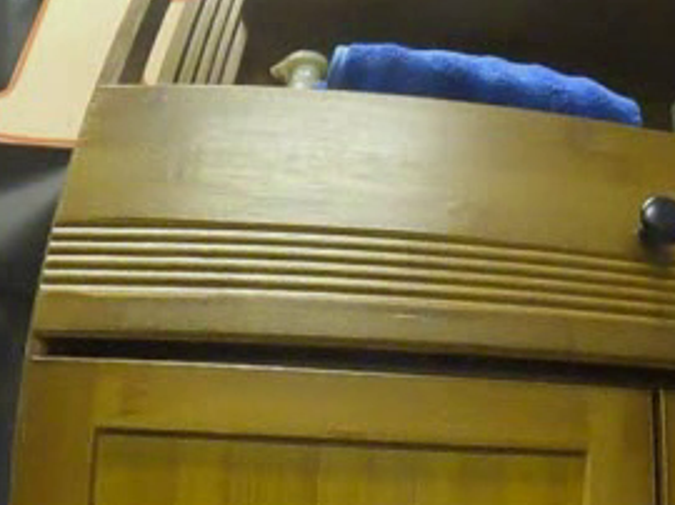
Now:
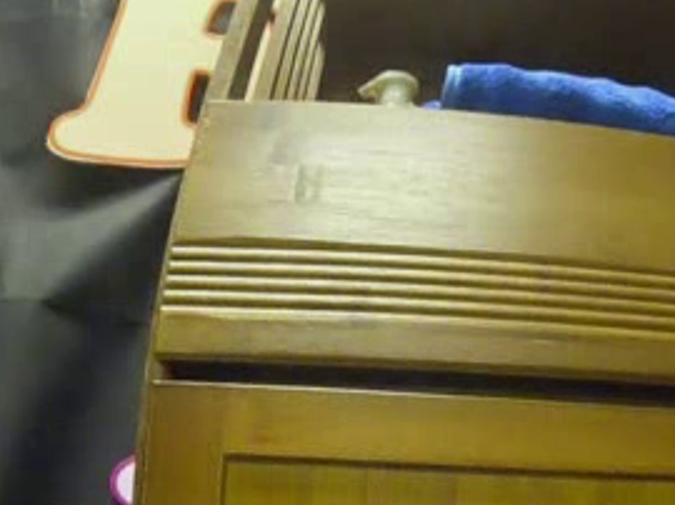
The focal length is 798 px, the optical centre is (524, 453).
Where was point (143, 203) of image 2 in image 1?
[58, 183]
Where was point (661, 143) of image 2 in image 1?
[546, 120]
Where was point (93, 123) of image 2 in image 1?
[16, 104]
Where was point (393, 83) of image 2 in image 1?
[304, 63]
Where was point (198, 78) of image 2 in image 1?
[106, 60]
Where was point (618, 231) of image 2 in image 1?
[495, 207]
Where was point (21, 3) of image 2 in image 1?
out of view
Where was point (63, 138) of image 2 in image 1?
out of view
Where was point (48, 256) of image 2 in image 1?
out of view
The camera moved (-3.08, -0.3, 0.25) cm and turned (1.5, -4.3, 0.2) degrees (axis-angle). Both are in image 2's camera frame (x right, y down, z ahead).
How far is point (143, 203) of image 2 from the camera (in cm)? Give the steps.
Same point in image 1: (58, 183)
Lens distortion: too large to triangulate
Depth ≈ 63.4 cm
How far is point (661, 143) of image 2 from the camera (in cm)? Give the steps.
Same point in image 1: (546, 120)
Lens distortion: too large to triangulate
Depth ≈ 35.8 cm
